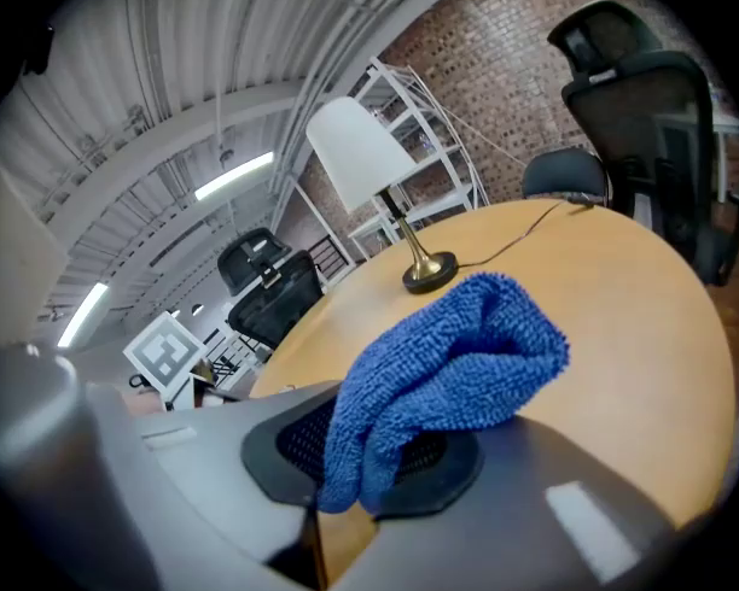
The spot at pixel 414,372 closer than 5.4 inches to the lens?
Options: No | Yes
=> Yes
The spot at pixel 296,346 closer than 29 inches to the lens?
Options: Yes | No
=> Yes
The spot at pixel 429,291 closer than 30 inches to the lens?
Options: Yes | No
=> Yes
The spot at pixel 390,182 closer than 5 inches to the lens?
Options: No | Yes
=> No
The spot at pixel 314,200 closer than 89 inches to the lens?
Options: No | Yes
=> No
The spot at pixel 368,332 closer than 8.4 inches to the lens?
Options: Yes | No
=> No
